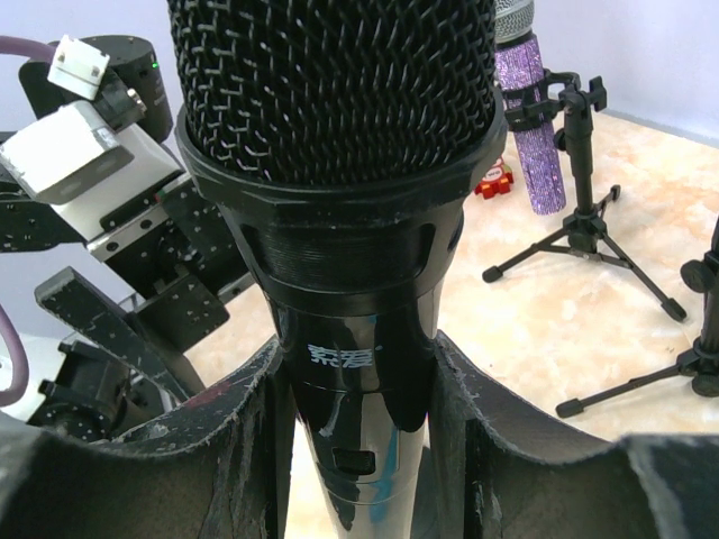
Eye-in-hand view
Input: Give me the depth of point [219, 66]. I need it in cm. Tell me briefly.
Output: About 6.7cm from the camera.
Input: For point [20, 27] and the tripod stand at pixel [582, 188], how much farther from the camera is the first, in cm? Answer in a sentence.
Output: Depth difference is 13.8cm.
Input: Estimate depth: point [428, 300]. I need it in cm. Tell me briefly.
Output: About 9.6cm from the camera.
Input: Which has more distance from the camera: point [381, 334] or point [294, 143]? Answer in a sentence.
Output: It would be point [381, 334].
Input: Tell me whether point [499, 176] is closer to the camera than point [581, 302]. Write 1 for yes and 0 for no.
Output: 0
